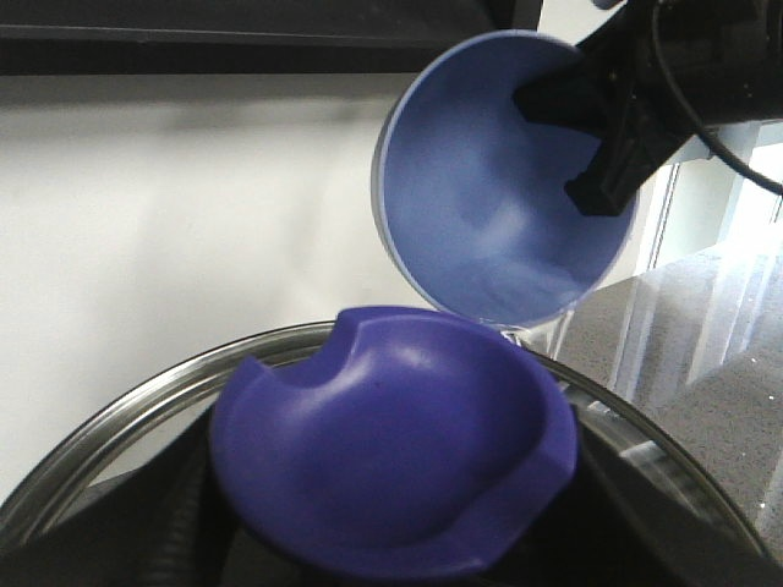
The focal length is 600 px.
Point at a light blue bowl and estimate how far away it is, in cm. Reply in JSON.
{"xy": [482, 229], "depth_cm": 36.3}
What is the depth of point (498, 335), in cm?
11.8
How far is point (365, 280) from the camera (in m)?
0.569
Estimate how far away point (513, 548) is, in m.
0.084
